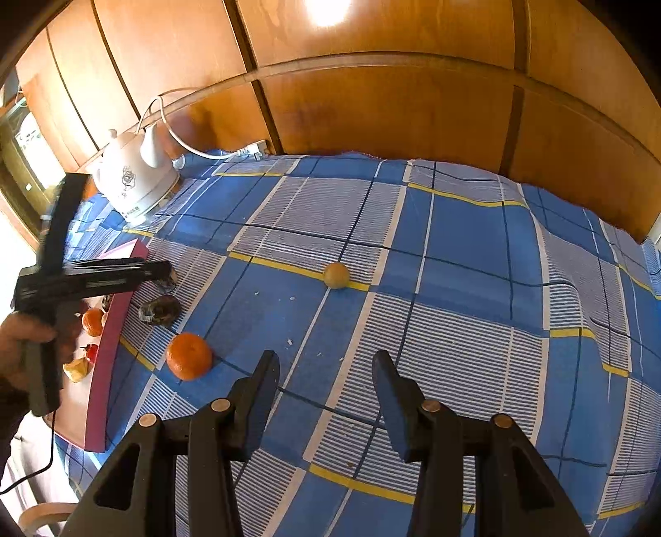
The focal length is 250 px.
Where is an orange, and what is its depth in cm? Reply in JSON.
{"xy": [186, 353], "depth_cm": 18.3}
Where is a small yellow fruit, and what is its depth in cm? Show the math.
Pixel: (336, 274)
Endpoints: (323, 275), (349, 275)
Size in pixels = 349 - 323 = 26 px
Physical size ≈ 2.3 cm
Distance from the camera = focal length * physical size / size in pixels = 250 * 2.3 / 26 = 22.1 cm
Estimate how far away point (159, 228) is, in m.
0.345
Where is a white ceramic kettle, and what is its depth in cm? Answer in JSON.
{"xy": [134, 174], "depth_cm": 31.9}
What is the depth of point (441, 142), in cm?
29.7
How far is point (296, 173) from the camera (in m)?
0.349
